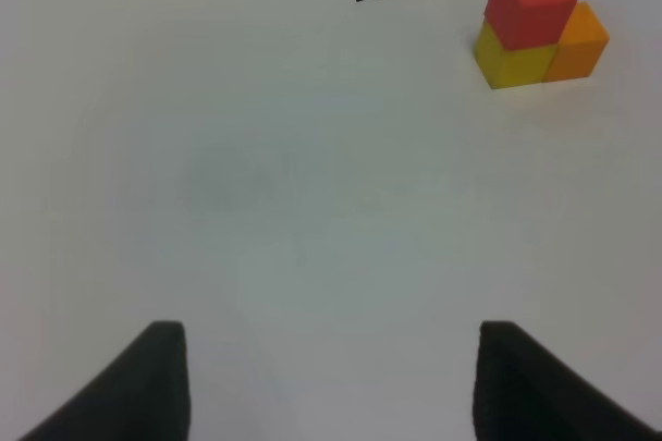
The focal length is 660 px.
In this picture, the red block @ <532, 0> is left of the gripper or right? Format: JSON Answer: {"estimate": "right"}
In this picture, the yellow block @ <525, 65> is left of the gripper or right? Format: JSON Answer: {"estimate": "right"}
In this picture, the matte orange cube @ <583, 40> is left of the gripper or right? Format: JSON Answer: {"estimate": "right"}
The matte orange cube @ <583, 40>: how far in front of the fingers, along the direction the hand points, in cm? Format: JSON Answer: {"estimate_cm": 35.0}
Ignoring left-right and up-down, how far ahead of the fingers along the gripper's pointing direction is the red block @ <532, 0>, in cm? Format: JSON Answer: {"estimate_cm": 33.0}
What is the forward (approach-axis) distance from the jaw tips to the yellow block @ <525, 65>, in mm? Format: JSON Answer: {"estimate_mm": 353}
